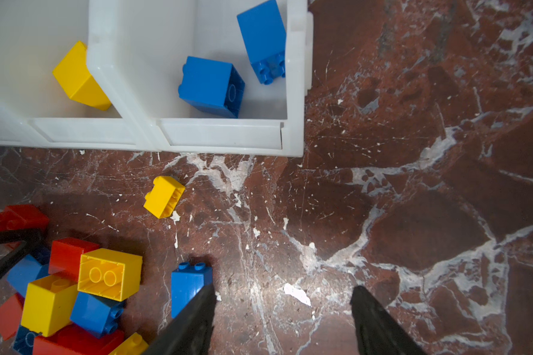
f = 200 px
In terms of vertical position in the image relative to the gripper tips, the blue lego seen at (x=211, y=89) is further up.
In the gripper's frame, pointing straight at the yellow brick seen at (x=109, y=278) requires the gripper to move down.
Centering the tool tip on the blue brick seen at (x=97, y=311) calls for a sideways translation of 17.6 cm to the left.
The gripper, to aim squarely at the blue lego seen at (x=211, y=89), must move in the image up.
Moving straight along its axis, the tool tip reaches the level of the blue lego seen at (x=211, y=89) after 10.7 cm.
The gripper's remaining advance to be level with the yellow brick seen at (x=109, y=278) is 6.8 cm.
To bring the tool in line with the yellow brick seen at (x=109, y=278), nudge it left.
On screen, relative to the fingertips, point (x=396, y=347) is lower.
